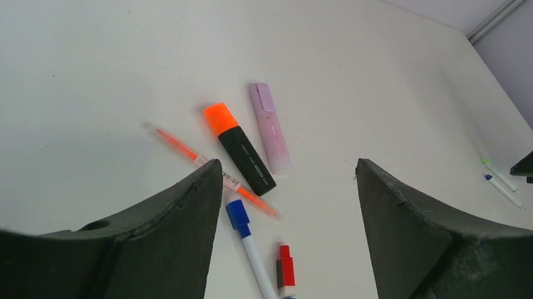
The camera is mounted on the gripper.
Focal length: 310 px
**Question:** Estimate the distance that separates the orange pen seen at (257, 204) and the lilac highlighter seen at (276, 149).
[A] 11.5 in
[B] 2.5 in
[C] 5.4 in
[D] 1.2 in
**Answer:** B

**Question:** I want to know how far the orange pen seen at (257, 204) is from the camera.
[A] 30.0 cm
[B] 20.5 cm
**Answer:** A

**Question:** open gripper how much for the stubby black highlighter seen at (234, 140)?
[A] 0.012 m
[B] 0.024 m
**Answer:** B

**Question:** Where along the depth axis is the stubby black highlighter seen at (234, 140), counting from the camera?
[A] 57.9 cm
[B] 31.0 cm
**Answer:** B

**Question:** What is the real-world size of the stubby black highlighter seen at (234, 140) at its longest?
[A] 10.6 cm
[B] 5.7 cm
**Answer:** A

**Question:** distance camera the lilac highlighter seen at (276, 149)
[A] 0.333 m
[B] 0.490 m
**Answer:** A

